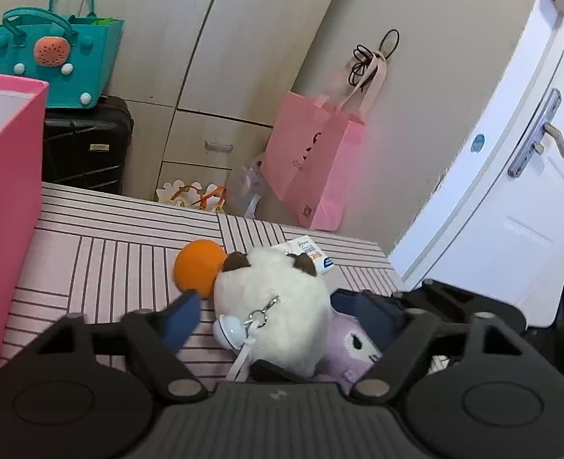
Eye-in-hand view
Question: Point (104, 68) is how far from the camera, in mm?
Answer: Depth: 579 mm.

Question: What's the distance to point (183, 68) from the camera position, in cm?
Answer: 80.1 cm, roughly.

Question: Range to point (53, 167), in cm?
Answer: It's roughly 59.8 cm from the lens.

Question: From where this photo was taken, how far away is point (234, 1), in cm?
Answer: 71.5 cm.

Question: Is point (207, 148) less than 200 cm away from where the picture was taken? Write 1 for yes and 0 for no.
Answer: 1

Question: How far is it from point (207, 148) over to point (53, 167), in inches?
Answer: My estimate is 20.9 in.

